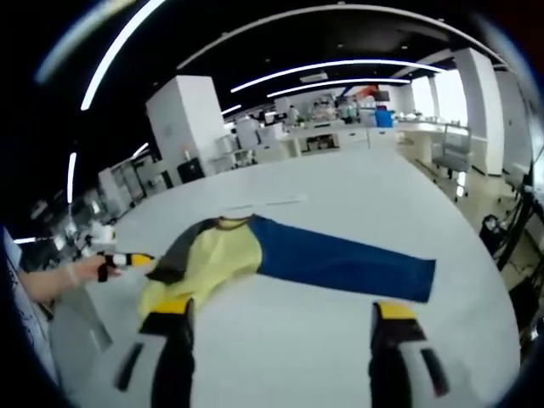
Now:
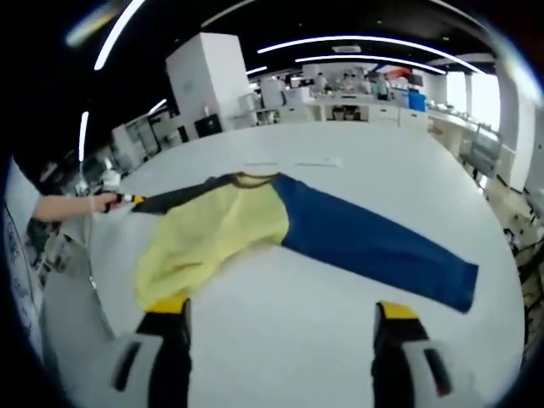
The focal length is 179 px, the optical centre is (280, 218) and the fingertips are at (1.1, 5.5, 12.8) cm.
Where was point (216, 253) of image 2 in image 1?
[206, 283]
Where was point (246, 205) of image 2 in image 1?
[227, 244]
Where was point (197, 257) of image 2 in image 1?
[190, 288]
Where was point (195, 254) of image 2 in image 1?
[189, 285]
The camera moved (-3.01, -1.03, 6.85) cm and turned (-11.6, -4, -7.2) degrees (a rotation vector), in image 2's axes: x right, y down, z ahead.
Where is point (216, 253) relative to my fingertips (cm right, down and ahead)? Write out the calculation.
Same point in image 1: (206, 283)
Lens distortion: too large to triangulate
Estimated depth ≈ 24.4 cm
Right of the camera ≈ -9.3 cm
Down from the camera ≈ 5.0 cm
From the fingertips = (right, down, depth) − fingertips = (-9.3, 5.0, 24.4) − (1.1, 5.5, 12.8) = (-10.4, -0.5, 11.6) cm
If I closed now, would that point be between the fingertips? no
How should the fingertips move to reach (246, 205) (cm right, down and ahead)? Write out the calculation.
Same point in image 1: (227, 244)
Lens distortion: small
Corrected for the turn = (227, 244) rotated by (11.6, 4, 7.2) degrees = (240, 202)
Parallax in x = 240 − 246 = -6 px, too small to triangulate
Estimated depth ≈ 36.2 cm
Right of the camera ≈ -6.9 cm
Down from the camera ≈ -2.8 cm
From the fingertips = (right, down, depth) − fingertips = (-6.9, -2.8, 36.2) − (1.1, 5.5, 12.8) = (-8.0, -8.3, 23.4) cm
If I closed now, would that point be between the fingertips? no
